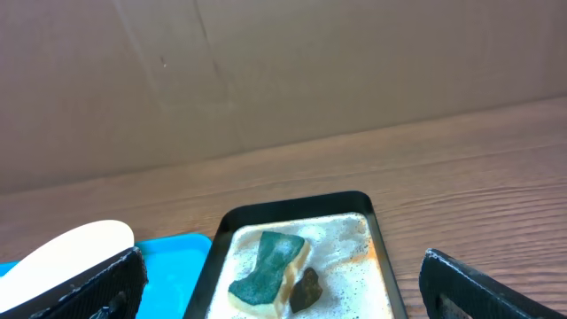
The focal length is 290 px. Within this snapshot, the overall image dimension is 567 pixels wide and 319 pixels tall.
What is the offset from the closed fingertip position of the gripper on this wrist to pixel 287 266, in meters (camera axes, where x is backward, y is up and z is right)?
(-0.198, -0.075, 0.007)

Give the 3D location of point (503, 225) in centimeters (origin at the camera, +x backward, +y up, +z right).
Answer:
(-30.9, -7.3, 24.2)

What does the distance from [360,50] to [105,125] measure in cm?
57.9

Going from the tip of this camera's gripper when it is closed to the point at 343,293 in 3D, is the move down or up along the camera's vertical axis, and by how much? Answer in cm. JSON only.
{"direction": "down", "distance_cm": 9.2}

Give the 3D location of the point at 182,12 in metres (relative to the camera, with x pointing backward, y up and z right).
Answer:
(-0.525, 0.268, -0.182)

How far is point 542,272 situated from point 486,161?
199 mm

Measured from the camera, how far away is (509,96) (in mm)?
550

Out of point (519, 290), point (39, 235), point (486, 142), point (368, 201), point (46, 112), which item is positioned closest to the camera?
point (519, 290)

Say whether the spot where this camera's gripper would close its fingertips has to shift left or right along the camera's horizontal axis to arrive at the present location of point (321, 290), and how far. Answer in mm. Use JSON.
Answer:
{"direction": "right", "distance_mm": 39}

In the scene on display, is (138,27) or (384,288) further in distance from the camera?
(138,27)

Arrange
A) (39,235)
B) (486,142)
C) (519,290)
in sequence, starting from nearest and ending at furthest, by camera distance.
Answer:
(519,290) → (486,142) → (39,235)

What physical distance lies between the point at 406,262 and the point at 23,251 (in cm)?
61.2

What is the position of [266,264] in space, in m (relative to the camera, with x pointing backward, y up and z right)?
(-0.292, -0.108, -0.015)

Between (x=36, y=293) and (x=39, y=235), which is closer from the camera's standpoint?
(x=36, y=293)

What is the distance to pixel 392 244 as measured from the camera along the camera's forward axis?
0.322 meters

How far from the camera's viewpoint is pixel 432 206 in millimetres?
359

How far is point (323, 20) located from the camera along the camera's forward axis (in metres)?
0.513

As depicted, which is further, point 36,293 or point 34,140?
point 34,140

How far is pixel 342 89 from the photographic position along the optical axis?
22.48 inches

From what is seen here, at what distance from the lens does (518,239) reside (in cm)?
28.9

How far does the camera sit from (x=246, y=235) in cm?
36.0

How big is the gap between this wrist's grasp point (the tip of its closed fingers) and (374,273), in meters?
0.221

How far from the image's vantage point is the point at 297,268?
0.298 m

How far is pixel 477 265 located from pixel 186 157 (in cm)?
58.9

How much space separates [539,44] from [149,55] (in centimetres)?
72.1

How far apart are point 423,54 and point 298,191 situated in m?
0.347

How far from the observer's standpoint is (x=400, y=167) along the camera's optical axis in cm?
45.6
